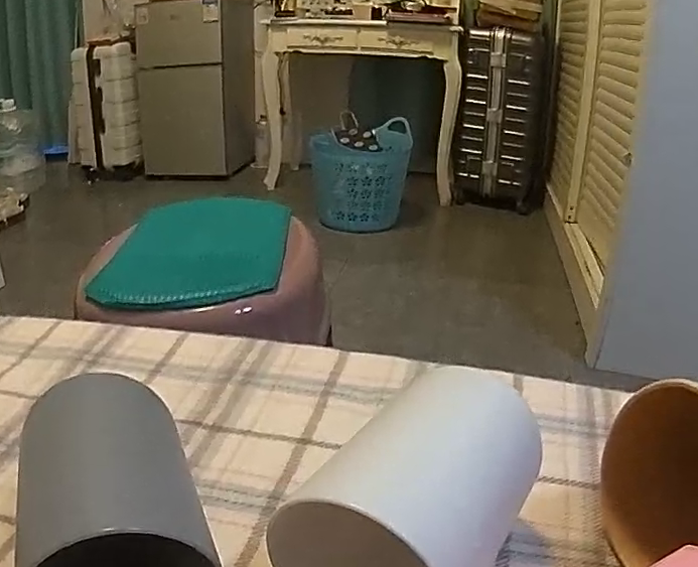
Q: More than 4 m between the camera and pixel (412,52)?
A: nope
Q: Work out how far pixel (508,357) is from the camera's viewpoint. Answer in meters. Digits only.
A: 1.426
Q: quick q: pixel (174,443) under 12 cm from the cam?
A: nope
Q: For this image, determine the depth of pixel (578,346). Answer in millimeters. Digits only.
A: 1484
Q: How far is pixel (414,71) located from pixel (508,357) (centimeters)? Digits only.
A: 149.1
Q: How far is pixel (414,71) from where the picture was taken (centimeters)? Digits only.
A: 247.6
